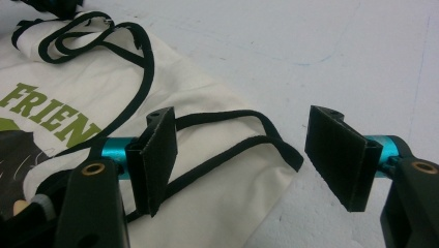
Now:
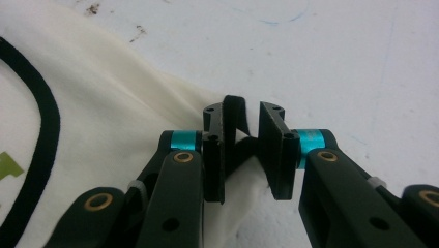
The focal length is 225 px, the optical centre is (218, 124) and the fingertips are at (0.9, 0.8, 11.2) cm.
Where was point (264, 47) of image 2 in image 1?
[298, 81]
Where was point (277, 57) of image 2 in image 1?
[310, 87]
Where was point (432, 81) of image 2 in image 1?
out of view
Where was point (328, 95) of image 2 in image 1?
[359, 113]
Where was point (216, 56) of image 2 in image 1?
[260, 90]
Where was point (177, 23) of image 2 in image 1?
[231, 71]
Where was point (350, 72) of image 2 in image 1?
[380, 95]
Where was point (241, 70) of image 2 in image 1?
[280, 99]
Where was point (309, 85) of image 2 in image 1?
[340, 106]
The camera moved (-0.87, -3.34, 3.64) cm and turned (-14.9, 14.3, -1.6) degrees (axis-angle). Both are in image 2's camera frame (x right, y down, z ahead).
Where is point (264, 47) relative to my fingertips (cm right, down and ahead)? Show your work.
In image 1: (298, 81)
Lens distortion: small
Without the rotation = (298, 81) rotated by (14.9, -14.3, 1.6) degrees = (245, 22)
Parallax in y = 22 − 47 = -25 px
Pixels from centre = 22 − 124 = -102 px
Depth = (focal length × move down − pixels from centre × move ahead) / parallax = (225 × (-3.34) − (-102) × 3.64) / (-25) = (-751.5 − (-371.28)) / (-25) = -380.22 / (-25) = 15.2 cm
Right of the camera = (x − centre x) × depth / focal length = (264 − 218) × 15.2 / 225 = 3.1 cm
Down from the camera = (y − centre y) × depth / focal length = (47 − 124) × 15.2 / 225 = -5.2 cm
Offset = (right, down, depth) − fingertips = (3.1, -5.2, 15.2) − (0.9, 0.8, 11.2) = (2.2, -6.0, 4.0) cm
Would the fingertips close on that exact spot? no
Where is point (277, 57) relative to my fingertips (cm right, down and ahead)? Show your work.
In image 1: (310, 87)
Lens distortion: small
Without the rotation = (310, 87) rotated by (14.9, -14.3, 1.6) degrees = (255, 29)
Parallax in y = 29 − 57 = -28 px
Pixels from centre = 29 − 124 = -95 px
Depth = (focal length × move down − pixels from centre × move ahead) / parallax = (225 × (-3.34) − (-95) × 3.64) / (-28) = (-751.5 − (-345.8)) / (-28) = -405.7 / (-28) = 14.5 cm
Right of the camera = (x − centre x) × depth / focal length = (277 − 218) × 14.5 / 225 = 3.8 cm
Down from the camera = (y − centre y) × depth / focal length = (57 − 124) × 14.5 / 225 = -4.3 cm
Offset = (right, down, depth) − fingertips = (3.8, -4.3, 14.5) − (0.9, 0.8, 11.2) = (2.9, -5.1, 3.3) cm
Would the fingertips close on that exact spot? no
